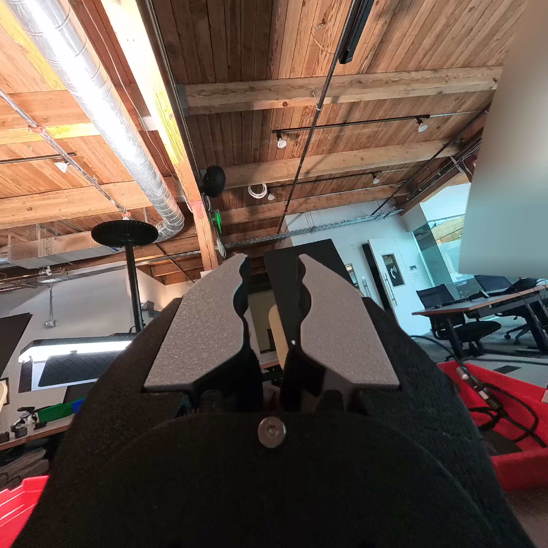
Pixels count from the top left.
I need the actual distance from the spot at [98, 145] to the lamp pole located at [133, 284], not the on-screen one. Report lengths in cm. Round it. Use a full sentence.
The distance from the spot at [98, 145] to the lamp pole located at [133, 284] is 213 cm.
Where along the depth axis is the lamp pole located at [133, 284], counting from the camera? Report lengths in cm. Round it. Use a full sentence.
Along the camera's viewing axis, the lamp pole located at [133, 284] is 158 cm out.
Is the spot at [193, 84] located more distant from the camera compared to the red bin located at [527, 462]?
Yes
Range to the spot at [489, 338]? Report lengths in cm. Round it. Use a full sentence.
The range from the camera to the spot at [489, 338] is 362 cm.
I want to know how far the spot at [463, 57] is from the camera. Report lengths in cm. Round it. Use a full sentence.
The estimated depth of the spot at [463, 57] from the camera is 270 cm.
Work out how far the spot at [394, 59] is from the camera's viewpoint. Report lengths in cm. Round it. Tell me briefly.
The camera depth at the spot at [394, 59] is 253 cm.
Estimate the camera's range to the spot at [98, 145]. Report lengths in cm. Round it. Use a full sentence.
The spot at [98, 145] appears at a camera distance of 262 cm.
